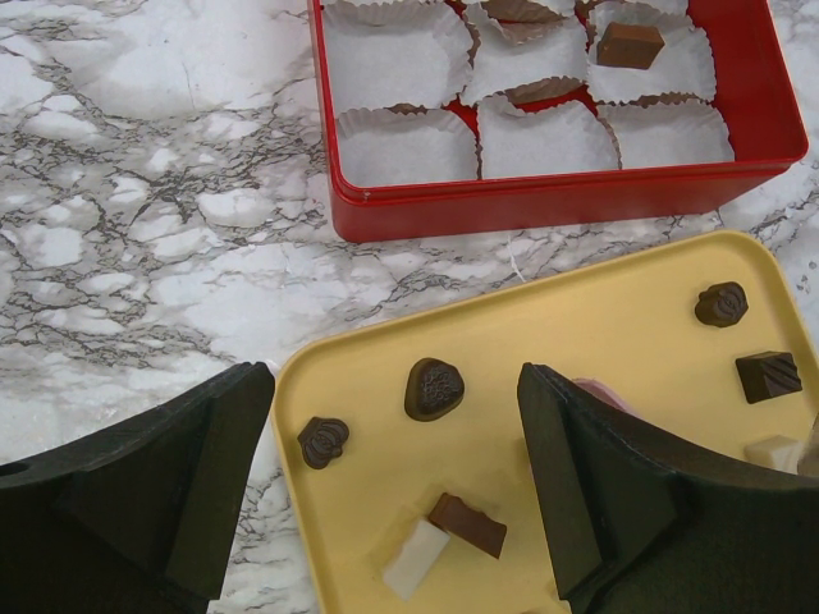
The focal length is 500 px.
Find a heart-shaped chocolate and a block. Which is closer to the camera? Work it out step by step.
Heart-shaped chocolate: pixel (437, 389), depth ≈ 25.1 cm
Block: pixel (627, 45), depth ≈ 30.8 cm
Depths: 25.1 < 30.8
Closer: heart-shaped chocolate
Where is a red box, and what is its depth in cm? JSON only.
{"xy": [755, 101], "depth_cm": 28.5}
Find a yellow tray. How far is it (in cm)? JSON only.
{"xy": [616, 322], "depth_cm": 29.0}
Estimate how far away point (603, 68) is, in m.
0.321
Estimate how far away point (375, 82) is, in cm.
29.2
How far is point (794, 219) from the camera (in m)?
0.325
